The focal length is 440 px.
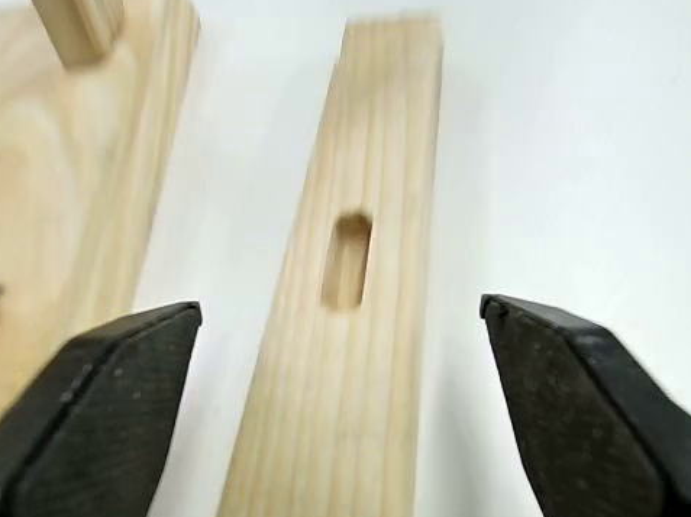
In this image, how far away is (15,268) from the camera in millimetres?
132

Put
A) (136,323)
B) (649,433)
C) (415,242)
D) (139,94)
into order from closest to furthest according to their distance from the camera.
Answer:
(649,433)
(136,323)
(415,242)
(139,94)

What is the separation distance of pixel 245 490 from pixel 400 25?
150 millimetres

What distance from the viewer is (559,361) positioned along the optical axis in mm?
69

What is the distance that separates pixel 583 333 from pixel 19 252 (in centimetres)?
15.2

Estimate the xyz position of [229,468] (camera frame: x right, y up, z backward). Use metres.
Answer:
(-0.025, -0.046, -0.096)

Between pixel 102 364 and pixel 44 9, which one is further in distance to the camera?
pixel 44 9

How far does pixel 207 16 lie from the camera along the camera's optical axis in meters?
0.207

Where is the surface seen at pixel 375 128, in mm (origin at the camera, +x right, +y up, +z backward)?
(9, 40, -134)

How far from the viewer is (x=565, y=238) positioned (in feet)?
0.416

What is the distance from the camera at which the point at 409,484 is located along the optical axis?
0.089m

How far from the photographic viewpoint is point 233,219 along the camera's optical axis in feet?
0.491

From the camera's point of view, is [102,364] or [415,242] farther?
[415,242]

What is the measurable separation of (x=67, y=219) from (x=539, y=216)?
145 millimetres

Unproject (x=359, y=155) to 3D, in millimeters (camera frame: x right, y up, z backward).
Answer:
(4, 30, -129)

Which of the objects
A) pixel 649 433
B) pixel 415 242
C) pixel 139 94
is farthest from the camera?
pixel 139 94

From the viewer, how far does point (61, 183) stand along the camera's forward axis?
147 millimetres

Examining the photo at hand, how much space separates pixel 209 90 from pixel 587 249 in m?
0.153

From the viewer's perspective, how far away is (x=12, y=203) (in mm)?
147

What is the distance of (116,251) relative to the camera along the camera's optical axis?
13.8 centimetres

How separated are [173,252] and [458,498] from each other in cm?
11.1

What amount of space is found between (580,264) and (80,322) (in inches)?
5.51
